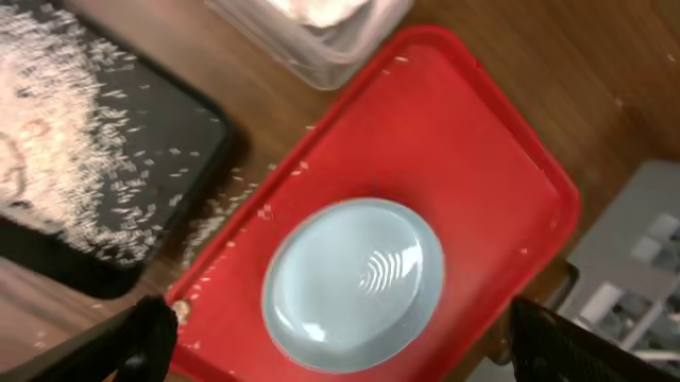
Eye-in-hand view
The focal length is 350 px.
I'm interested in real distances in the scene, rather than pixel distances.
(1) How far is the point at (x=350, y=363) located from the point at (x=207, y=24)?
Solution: 357 millimetres
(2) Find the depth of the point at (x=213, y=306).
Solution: 336 millimetres
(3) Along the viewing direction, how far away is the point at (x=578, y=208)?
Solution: 390 millimetres
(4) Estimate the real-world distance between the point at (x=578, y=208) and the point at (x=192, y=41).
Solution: 434 millimetres
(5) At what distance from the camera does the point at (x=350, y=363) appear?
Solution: 370 millimetres
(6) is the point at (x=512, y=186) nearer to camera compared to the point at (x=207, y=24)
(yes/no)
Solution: no
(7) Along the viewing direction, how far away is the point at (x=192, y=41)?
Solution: 287 millimetres
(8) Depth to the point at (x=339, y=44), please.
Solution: 308 millimetres
